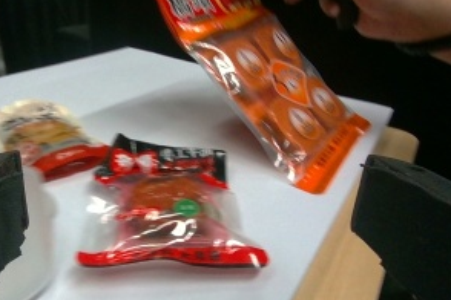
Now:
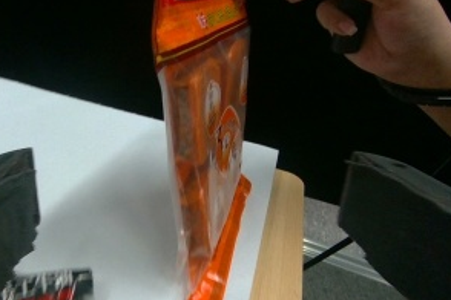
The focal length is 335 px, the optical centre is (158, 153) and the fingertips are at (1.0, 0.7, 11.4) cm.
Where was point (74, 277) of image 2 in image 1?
[214, 152]
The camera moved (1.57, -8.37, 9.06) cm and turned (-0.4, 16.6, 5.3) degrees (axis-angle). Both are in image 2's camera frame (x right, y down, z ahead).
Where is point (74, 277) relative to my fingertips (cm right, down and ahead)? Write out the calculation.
In image 1: (214, 152)
Lens distortion: small
With the camera's turn undone = (214, 152) rotated by (0.4, -16.6, -5.3) degrees = (116, 149)
Parallax in y = 149 − 277 = -128 px
Pixels from centre = 149 − 153 = -4 px
Depth = (focal length × move down − pixels from centre × move ahead) / parallax = (335 × (-8.37) − (-4) × 9.06) / (-128) = (-2803.95 − (-36.24)) / (-128) = -2767.71 / (-128) = 21.6 cm
Right of the camera = (x − centre x) × depth / focal length = (74 − 158) × 21.6 / 335 = -5.4 cm
Down from the camera = (y − centre y) × depth / focal length = (277 − 153) × 21.6 / 335 = 8.0 cm
From the fingertips = (right, down, depth) − fingertips = (-5.4, 8.0, 21.6) − (1.0, 0.7, 11.4) = (-6.4, 7.3, 10.2) cm
Would the fingertips close on that exact spot? no
